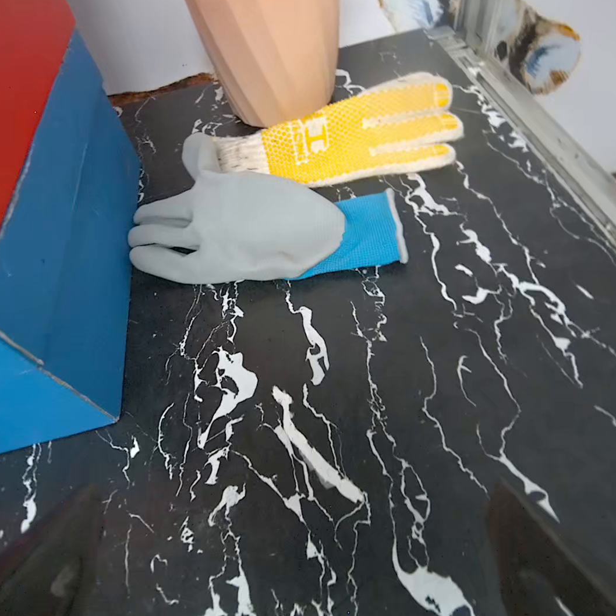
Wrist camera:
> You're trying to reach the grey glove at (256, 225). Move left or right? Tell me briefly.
The grey glove at (256, 225) lies to the gripper's left.
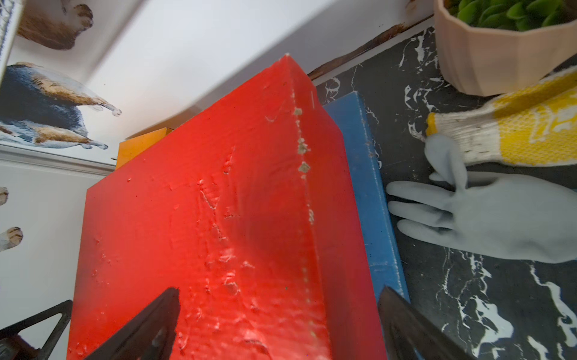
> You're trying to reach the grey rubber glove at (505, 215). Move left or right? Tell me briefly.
The grey rubber glove at (505, 215) lies to the gripper's right.
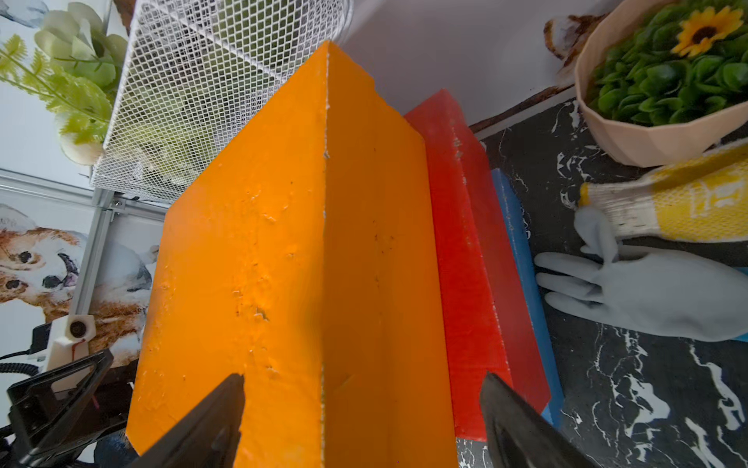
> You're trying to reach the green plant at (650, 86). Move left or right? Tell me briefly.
The green plant at (650, 86) lies to the gripper's right.
